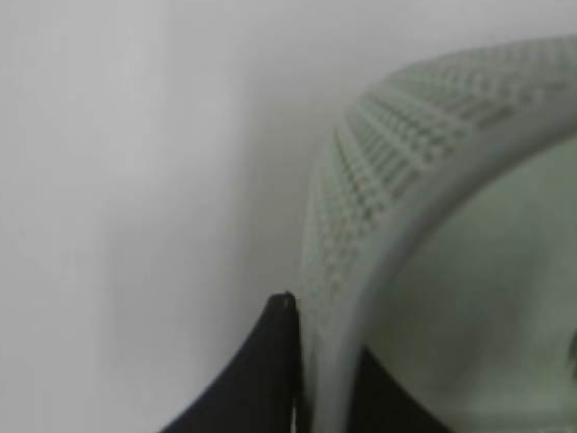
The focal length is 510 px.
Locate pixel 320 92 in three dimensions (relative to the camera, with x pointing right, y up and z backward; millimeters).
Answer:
(12, 46, -186)

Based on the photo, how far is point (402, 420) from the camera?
0.07 metres

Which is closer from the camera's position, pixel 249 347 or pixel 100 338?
pixel 249 347

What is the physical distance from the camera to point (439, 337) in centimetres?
17.7

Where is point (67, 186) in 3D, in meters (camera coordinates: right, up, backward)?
(-0.082, 0.011, -0.189)

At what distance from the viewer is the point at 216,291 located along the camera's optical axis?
0.674 ft

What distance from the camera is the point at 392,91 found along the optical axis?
169 mm

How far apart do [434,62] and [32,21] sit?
0.14 meters

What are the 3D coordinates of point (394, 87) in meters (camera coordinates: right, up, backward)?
(0.036, 0.044, -0.172)

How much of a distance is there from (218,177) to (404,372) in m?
0.10

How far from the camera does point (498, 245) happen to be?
167mm

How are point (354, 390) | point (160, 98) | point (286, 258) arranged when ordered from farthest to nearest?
point (286, 258) > point (160, 98) > point (354, 390)

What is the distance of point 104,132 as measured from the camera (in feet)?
0.61

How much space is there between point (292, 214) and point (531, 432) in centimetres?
11.7

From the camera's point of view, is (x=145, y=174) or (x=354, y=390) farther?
(x=145, y=174)

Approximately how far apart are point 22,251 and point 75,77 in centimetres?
6.9

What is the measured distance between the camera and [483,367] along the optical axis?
0.602 feet

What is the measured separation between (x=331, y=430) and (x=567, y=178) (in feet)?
0.42

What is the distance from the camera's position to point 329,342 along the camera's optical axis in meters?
0.09

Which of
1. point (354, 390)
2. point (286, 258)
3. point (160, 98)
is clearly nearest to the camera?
point (354, 390)

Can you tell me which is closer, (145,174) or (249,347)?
(249,347)

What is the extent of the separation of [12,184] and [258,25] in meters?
0.11

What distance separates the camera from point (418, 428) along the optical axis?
0.07m
